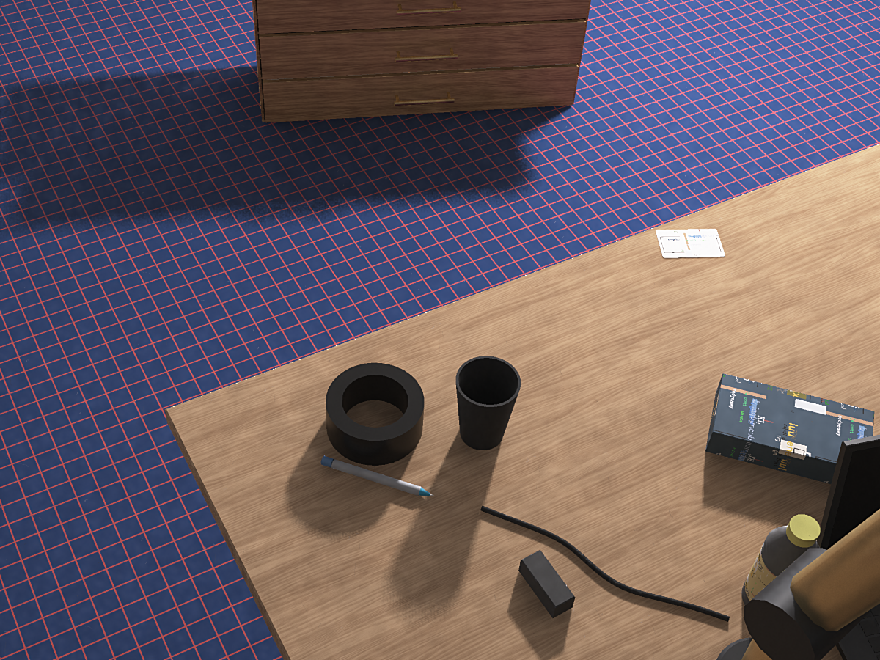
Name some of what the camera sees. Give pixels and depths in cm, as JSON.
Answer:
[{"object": "cup", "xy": [486, 389], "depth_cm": 138.9}]

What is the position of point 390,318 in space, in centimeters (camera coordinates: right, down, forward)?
(-10.5, -2.4, 254.9)

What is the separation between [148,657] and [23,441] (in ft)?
1.75

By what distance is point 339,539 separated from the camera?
1301mm

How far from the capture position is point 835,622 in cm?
101.0

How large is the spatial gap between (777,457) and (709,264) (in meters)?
0.33

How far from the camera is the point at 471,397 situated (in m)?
1.39

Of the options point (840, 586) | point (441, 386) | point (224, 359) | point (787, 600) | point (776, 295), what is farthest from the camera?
point (224, 359)

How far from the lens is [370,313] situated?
8.385ft

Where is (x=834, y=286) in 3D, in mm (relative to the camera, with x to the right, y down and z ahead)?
(524, -58, 1595)

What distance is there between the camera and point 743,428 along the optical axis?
4.526ft

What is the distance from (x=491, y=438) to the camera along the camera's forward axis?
1.37m

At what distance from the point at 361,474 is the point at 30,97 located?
201.3 cm

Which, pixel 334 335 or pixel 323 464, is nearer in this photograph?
pixel 323 464

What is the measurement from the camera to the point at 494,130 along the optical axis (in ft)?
9.77

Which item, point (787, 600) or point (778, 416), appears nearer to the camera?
point (787, 600)

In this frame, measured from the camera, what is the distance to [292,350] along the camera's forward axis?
247.6 cm

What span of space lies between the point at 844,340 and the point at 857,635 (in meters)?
0.43
